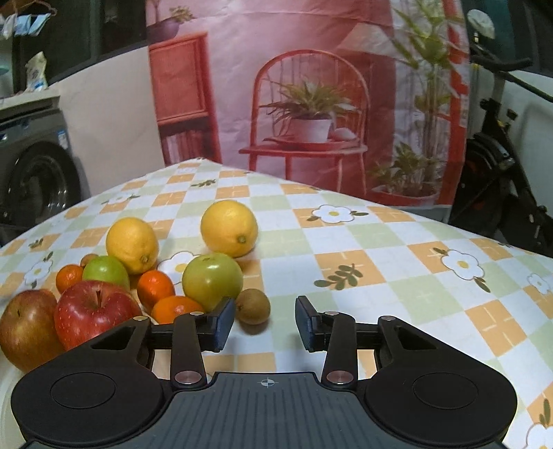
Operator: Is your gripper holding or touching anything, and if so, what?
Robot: The gripper's jaws are open with nothing held between them, though its left finger is close to the small round brown object.
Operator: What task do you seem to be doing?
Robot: I seem to be picking up or placing items among a group of fruit on a table.
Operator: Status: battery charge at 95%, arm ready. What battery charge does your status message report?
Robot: The battery charge is reported as 95%.
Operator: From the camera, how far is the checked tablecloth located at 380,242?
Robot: 27.4 cm
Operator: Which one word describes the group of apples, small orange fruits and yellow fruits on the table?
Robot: Fruit
